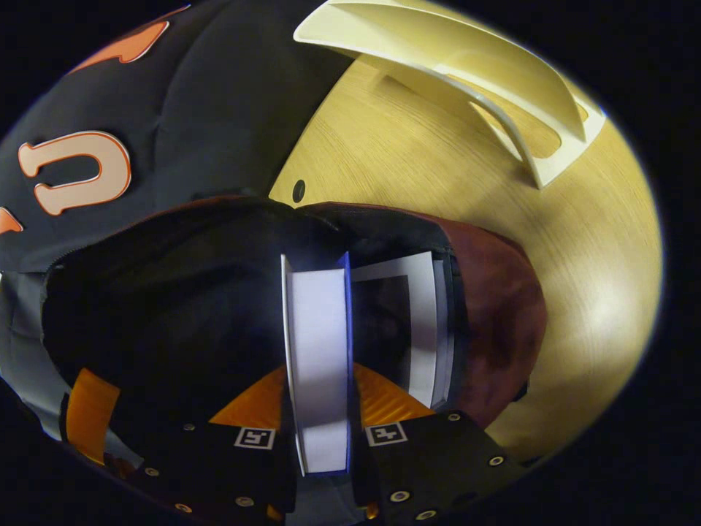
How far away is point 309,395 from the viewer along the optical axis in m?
0.105

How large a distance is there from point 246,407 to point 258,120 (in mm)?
501

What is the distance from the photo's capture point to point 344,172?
1.130 ft

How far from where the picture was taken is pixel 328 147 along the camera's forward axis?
379 millimetres

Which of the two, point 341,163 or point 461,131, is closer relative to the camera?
point 461,131

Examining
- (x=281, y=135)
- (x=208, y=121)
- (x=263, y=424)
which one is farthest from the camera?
(x=281, y=135)

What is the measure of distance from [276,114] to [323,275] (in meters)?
0.448

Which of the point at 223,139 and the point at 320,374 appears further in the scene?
the point at 223,139

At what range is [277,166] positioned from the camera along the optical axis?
52.7 cm

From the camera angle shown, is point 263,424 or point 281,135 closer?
point 263,424

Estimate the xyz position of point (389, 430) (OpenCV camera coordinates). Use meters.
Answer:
(0.018, 0.068, 0.065)

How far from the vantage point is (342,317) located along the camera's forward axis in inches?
4.55

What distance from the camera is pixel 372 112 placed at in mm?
289

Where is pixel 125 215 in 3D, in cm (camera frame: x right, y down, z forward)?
(-57.4, -15.2, 39.0)

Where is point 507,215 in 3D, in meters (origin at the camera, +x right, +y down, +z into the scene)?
(0.136, -0.045, 0.165)

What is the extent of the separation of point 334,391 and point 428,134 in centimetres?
28.5

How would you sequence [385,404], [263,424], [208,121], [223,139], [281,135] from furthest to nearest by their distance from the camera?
1. [281,135]
2. [223,139]
3. [208,121]
4. [385,404]
5. [263,424]

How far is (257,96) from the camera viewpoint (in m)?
0.307

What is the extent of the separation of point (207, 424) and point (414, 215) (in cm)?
19.1

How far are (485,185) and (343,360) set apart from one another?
0.648 ft

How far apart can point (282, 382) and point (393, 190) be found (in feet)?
0.821

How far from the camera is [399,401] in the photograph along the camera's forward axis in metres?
0.092

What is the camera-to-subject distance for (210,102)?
26.4 cm
